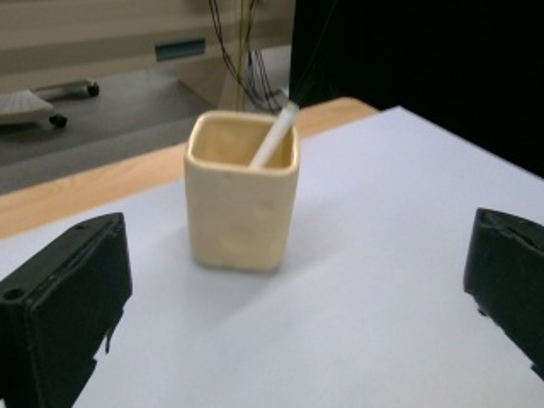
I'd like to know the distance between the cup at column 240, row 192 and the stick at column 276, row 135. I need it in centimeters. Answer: 6.8 centimeters
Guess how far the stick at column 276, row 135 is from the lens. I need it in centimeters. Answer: 29.9 centimeters
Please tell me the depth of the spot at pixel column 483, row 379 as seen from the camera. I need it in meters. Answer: 0.270 meters
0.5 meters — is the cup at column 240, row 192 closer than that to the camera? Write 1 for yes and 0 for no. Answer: 1
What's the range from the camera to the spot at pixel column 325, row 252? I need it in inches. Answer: 13.8 inches
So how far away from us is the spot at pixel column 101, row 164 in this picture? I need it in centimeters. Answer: 143.2 centimeters
